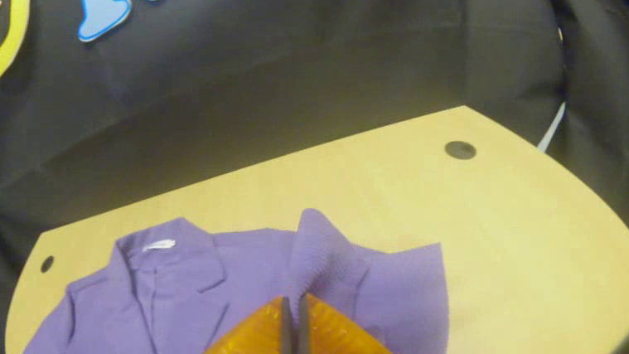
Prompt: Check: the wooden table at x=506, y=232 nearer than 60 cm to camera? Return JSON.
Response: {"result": true}

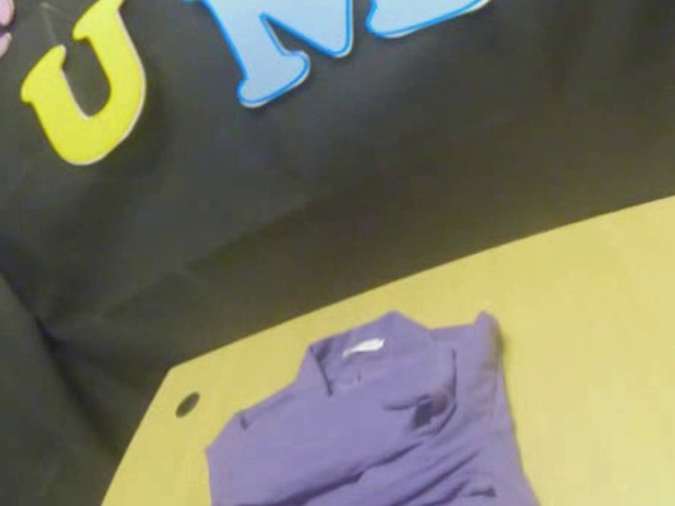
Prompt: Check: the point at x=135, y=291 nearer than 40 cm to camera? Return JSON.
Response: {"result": false}

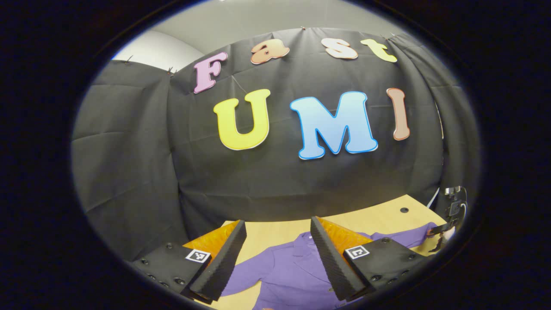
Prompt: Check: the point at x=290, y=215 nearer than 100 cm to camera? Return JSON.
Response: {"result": true}

